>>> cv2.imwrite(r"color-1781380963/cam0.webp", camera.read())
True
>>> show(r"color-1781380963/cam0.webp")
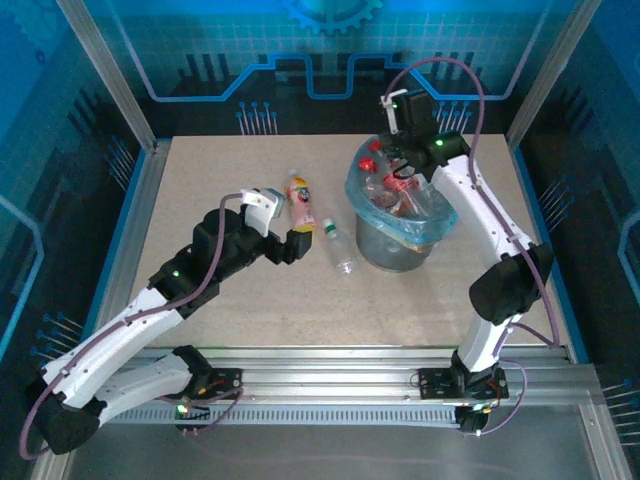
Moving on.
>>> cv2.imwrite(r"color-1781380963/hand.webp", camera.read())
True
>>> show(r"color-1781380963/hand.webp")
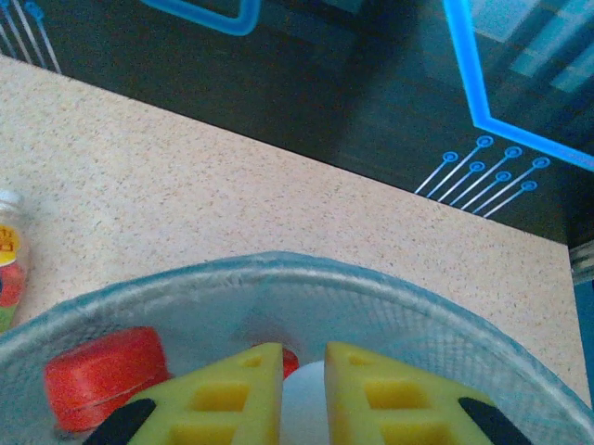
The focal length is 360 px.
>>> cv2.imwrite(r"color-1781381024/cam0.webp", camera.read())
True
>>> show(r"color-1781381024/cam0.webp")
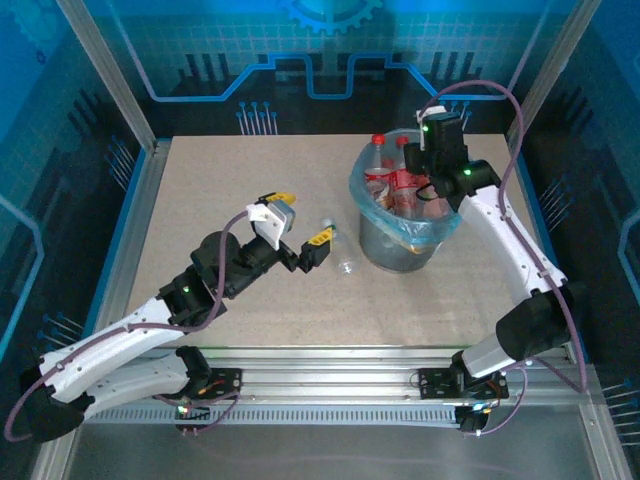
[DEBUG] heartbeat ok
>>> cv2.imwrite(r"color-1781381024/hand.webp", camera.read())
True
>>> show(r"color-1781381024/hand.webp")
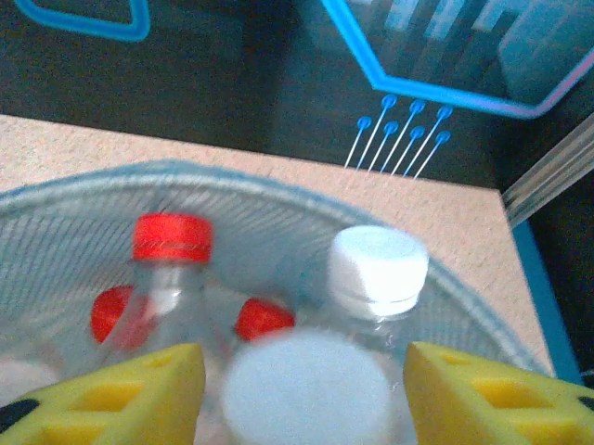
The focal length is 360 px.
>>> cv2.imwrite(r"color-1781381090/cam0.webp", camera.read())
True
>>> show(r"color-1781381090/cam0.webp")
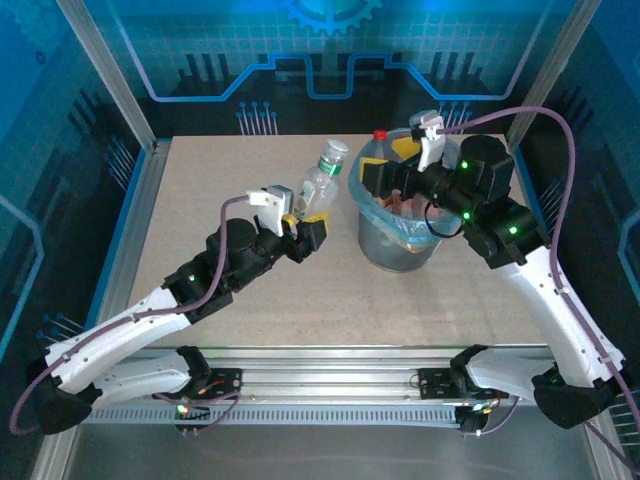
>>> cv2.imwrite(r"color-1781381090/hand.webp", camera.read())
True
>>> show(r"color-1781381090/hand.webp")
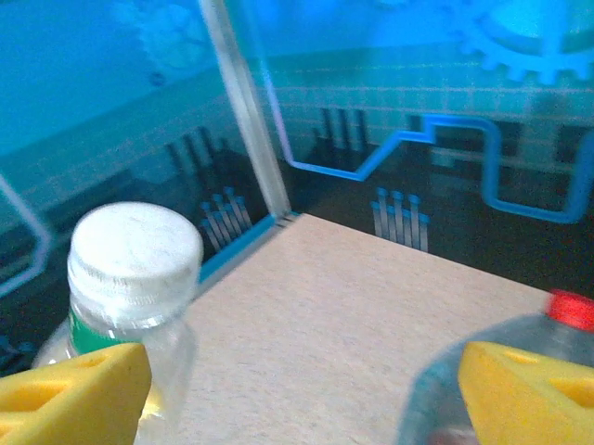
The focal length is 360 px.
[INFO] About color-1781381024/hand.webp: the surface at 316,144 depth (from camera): 51 centimetres.
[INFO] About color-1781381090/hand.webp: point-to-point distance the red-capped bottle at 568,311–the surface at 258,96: 76 centimetres.
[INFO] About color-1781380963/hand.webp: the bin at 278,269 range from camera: 12 centimetres.
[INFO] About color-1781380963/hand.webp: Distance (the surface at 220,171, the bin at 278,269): 36 centimetres.
